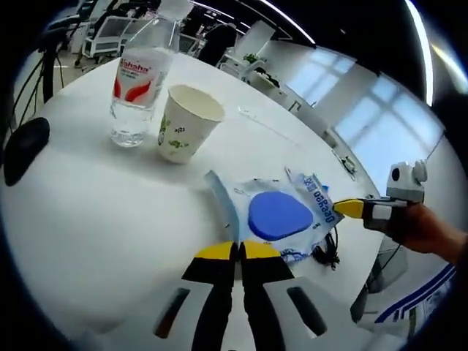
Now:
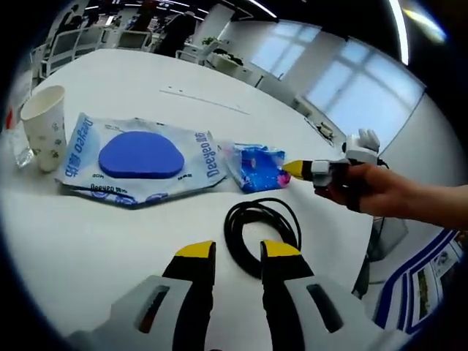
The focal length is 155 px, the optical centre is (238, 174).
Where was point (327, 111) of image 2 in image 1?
[352, 145]
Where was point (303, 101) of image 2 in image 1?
[332, 132]
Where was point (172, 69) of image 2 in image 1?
[235, 88]
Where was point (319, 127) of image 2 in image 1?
[343, 161]
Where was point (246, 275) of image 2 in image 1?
[313, 257]
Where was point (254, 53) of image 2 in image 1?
[290, 77]
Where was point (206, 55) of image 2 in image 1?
[248, 73]
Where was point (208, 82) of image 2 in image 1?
[266, 110]
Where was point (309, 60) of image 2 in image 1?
[342, 92]
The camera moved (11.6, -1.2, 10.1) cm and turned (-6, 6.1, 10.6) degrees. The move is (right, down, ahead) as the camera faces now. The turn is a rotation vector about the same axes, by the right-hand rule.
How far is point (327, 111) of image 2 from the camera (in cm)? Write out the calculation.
Same point in image 1: (352, 145)
Lens distortion: too large to triangulate
Estimated depth ~ 212.8 cm
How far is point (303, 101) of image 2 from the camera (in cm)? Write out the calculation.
Same point in image 1: (332, 132)
Lens distortion: too large to triangulate
Estimated depth ~ 245.2 cm
